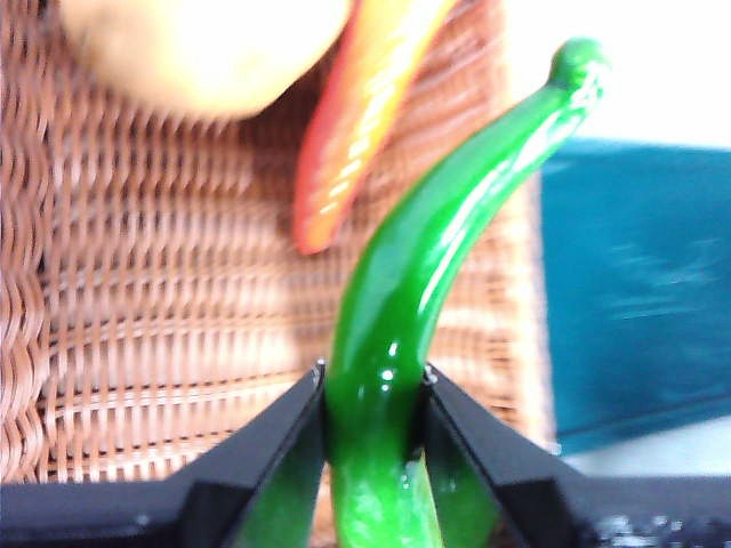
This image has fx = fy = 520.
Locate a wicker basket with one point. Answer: <173, 332>
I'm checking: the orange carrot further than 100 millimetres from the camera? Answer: yes
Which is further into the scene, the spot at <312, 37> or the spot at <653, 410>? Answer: spot at <653, 410>
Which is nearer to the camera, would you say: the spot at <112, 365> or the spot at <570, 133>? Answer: spot at <570, 133>
